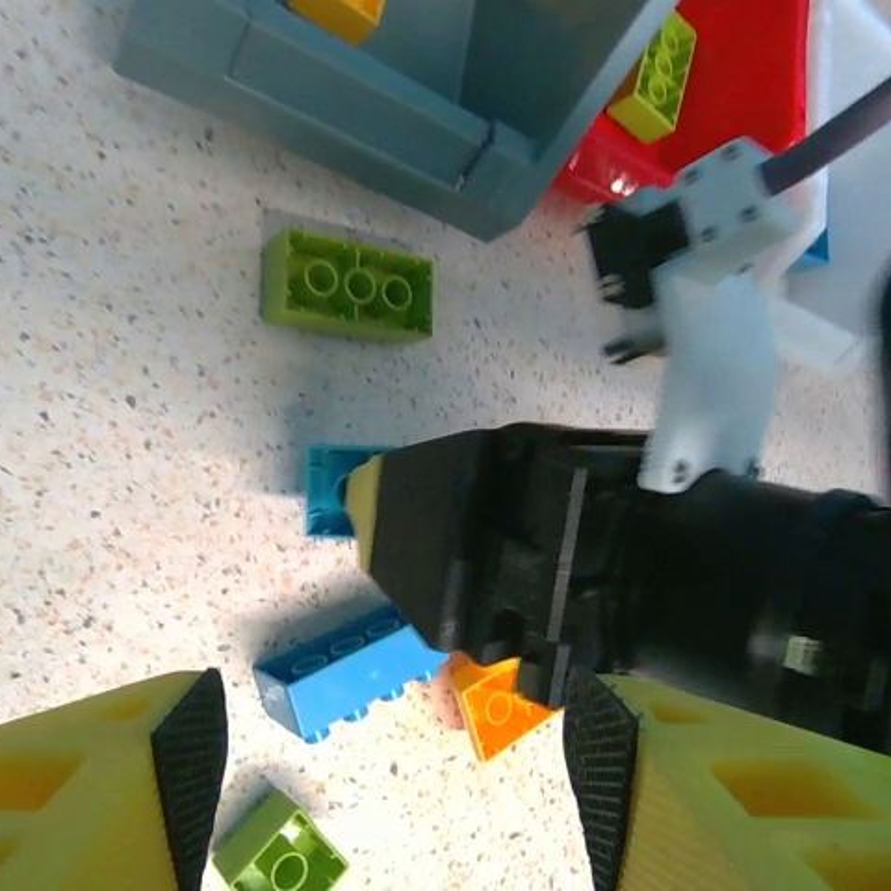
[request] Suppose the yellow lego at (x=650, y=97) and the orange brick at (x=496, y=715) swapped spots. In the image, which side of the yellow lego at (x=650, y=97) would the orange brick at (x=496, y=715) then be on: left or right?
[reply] Right
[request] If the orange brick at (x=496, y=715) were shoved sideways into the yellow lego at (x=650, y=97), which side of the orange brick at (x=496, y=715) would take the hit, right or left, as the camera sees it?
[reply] Right
